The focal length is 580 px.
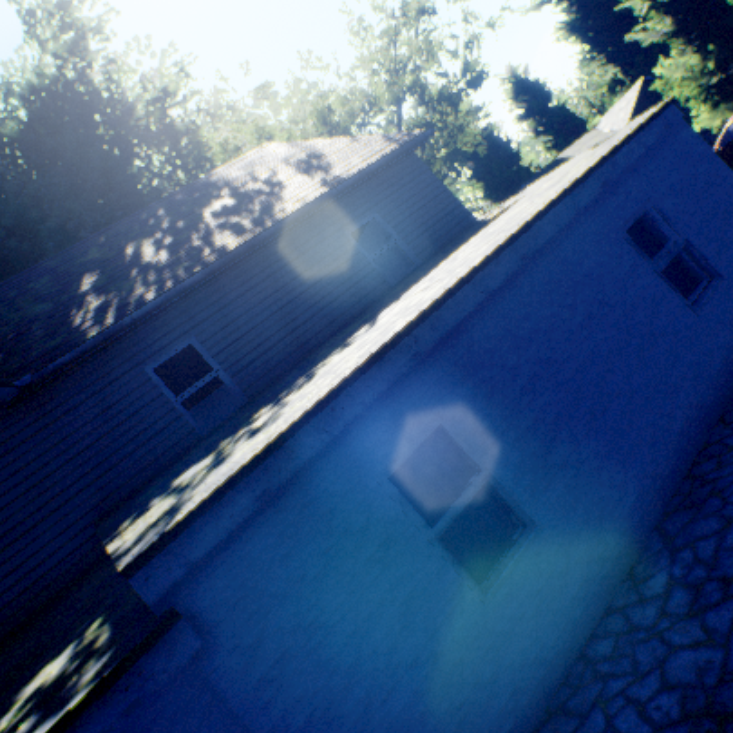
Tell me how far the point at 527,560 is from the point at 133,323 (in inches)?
293

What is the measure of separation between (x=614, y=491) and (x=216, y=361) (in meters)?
7.03

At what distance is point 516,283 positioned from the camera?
22.8 ft

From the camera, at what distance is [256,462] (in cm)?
518

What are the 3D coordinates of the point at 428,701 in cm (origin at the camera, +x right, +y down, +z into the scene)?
(53, 284, 512)

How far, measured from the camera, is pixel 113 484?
9435 mm

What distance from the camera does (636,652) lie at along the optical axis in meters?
5.13

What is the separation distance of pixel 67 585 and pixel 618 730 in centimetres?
763

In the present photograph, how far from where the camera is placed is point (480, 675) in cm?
533

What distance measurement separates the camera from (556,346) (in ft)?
22.4

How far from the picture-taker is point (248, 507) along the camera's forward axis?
200 inches

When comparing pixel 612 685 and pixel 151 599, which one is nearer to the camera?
pixel 151 599

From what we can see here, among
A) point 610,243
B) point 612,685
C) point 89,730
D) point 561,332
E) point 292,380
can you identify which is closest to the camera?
point 89,730

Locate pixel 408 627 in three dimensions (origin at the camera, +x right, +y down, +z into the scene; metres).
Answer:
(0.37, 2.29, 5.26)

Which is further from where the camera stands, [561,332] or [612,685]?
[561,332]

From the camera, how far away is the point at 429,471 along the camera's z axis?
6072 mm

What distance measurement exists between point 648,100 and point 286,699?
48.2 m

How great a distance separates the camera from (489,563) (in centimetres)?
600

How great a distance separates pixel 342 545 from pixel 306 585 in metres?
0.45

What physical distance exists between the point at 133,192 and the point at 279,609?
21427 millimetres

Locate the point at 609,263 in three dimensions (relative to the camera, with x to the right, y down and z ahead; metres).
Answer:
(3.23, -1.39, 7.58)

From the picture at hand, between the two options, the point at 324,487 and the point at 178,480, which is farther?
the point at 178,480

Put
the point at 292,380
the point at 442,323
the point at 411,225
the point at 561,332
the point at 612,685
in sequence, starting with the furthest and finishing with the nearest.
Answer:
the point at 411,225 → the point at 292,380 → the point at 561,332 → the point at 442,323 → the point at 612,685
